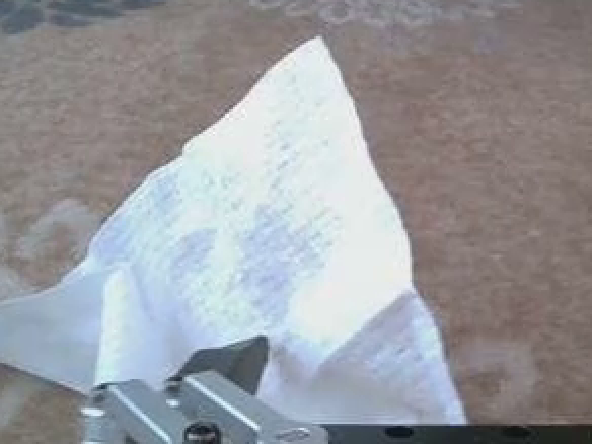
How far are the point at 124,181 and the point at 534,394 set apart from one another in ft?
0.76

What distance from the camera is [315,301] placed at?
0.734ft

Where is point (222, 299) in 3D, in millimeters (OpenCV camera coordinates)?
(-21, 22, 241)

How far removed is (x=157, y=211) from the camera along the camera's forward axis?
0.839 feet

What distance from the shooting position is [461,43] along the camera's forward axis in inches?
23.66

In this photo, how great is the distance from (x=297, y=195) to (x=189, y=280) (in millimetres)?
46

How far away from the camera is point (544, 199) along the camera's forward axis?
418mm

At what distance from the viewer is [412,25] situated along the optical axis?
631 mm

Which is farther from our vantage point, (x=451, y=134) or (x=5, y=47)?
(x=5, y=47)

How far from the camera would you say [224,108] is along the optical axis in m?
0.50

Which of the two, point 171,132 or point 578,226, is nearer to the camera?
point 578,226

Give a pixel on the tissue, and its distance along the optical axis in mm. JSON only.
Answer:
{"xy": [270, 209], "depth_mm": 231}

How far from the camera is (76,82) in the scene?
51.8 centimetres

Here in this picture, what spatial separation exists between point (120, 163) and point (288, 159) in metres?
0.23

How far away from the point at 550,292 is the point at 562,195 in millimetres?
89

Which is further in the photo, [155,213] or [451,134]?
[451,134]

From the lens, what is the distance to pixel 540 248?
1.244 feet

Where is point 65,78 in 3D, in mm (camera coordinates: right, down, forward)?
(-145, -92, 524)
